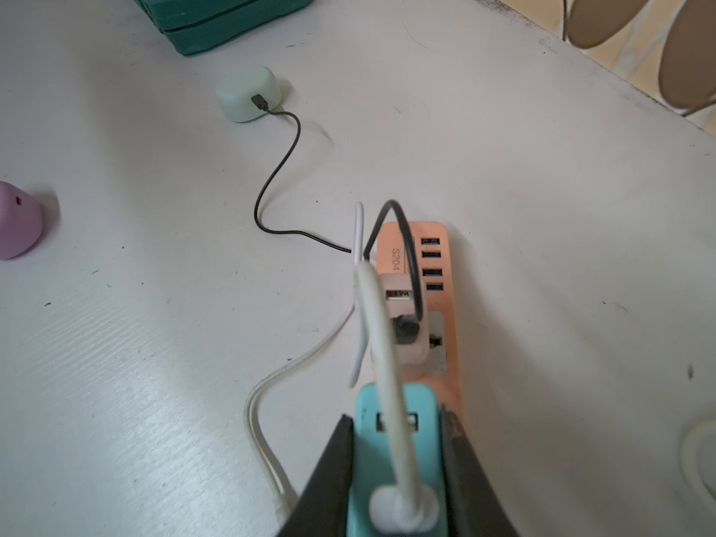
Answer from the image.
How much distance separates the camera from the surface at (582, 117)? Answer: 281 mm
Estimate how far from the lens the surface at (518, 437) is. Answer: 172 mm
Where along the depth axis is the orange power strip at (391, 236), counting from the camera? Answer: 201 mm
